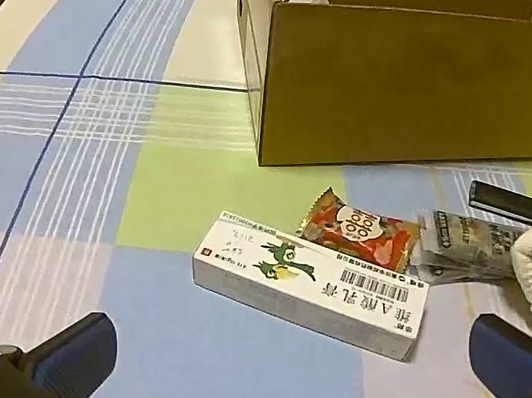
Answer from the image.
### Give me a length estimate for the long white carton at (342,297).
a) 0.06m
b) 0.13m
b) 0.13m

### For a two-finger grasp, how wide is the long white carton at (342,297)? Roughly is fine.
0.04m

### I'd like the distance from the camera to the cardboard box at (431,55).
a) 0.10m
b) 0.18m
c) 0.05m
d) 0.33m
d) 0.33m

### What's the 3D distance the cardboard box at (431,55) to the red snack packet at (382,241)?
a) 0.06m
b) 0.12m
b) 0.12m

